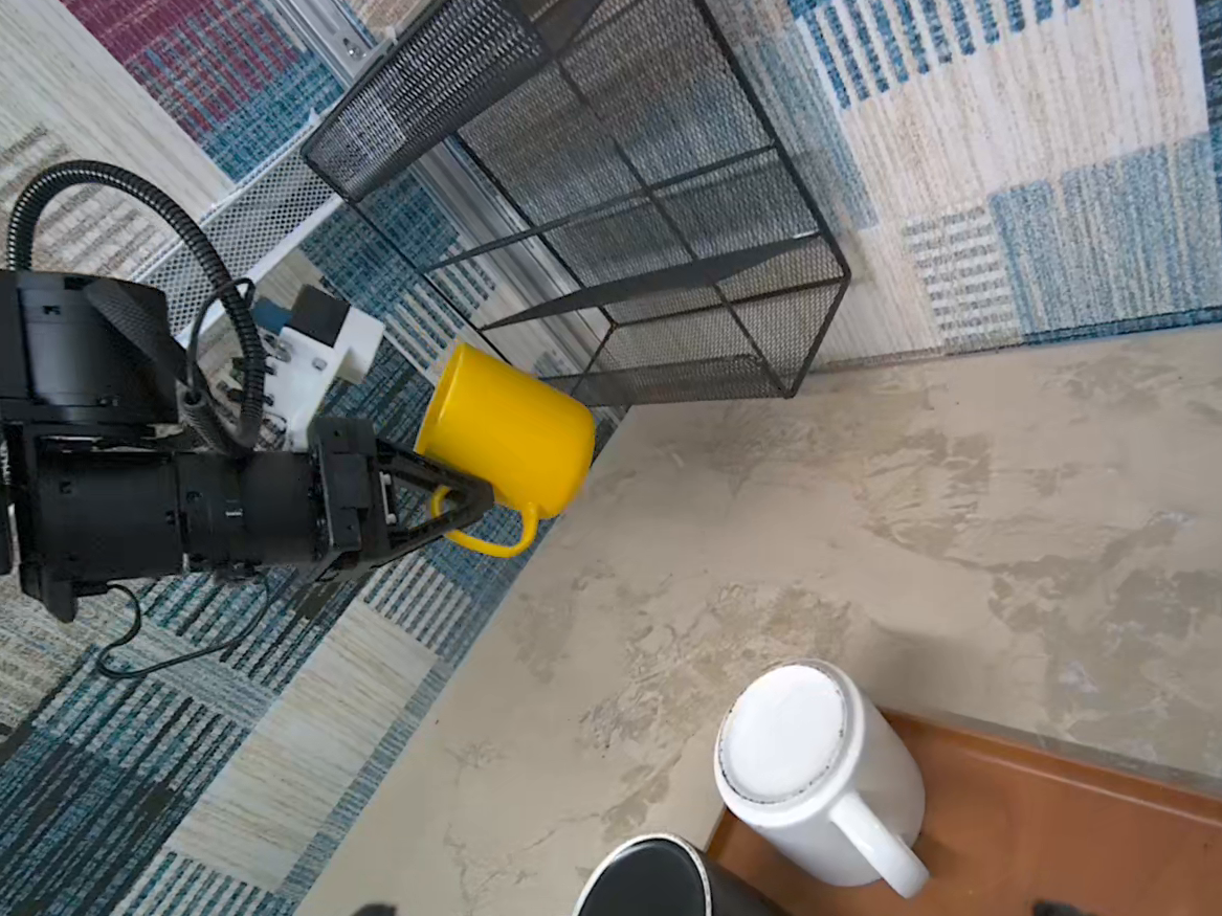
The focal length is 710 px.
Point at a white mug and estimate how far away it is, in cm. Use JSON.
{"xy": [814, 766], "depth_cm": 32.1}
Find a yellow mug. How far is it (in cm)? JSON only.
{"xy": [507, 431], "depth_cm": 42.0}
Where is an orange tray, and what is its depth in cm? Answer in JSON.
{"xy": [1183, 867], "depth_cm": 29.1}
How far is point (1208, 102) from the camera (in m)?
0.387
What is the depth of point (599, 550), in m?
0.701
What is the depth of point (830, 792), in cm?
31.3
